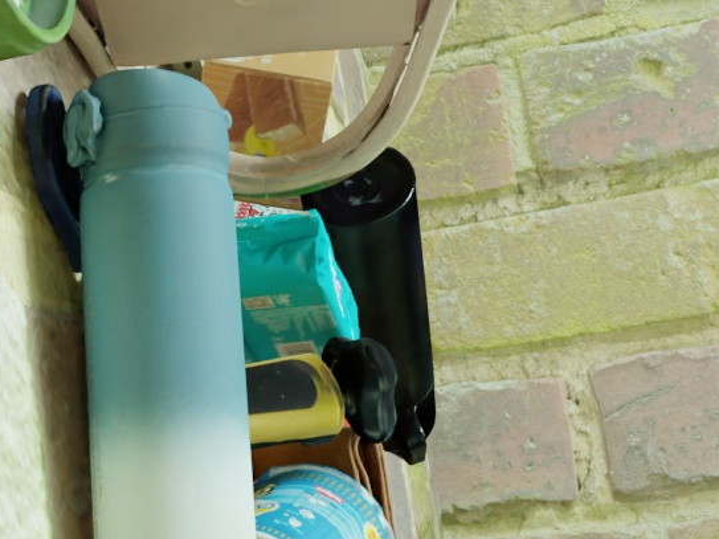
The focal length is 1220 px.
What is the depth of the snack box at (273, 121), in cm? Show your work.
Edge pixels: (203, 82), (333, 82)
True span across the view ≈ 8.1 cm
Span in the image = 333 - 203 = 130 px
Depth = focal length · true span / span in the image = 1220 · 8.1 / 130 = 76.0 cm
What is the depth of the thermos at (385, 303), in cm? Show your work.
Edge pixels: (329, 187), (421, 462)
True span across the view ≈ 18.6 cm
Span in the image = √((421 - 329)² + (462 - 187)²) = 290 px
Depth = focal length · true span / span in the image = 1220 · 18.6 / 290 = 78.2 cm
